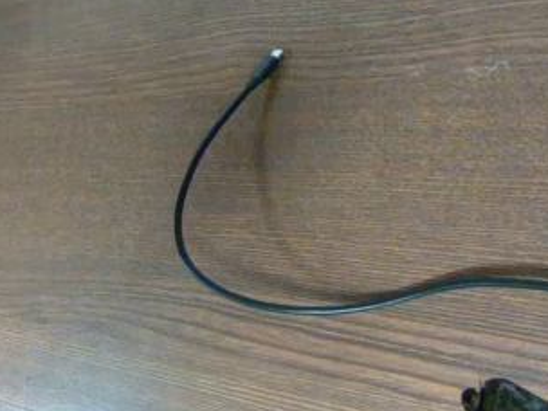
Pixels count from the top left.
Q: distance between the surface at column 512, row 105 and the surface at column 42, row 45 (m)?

Approximately 0.372 m

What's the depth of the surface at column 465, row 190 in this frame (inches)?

Approximately 12.1 in

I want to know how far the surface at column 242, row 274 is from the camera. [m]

Approximately 0.354 m

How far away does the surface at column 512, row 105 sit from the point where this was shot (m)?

Approximately 0.306 m

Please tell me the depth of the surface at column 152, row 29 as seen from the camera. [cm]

Approximately 42.6 cm

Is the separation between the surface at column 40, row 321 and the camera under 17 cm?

No

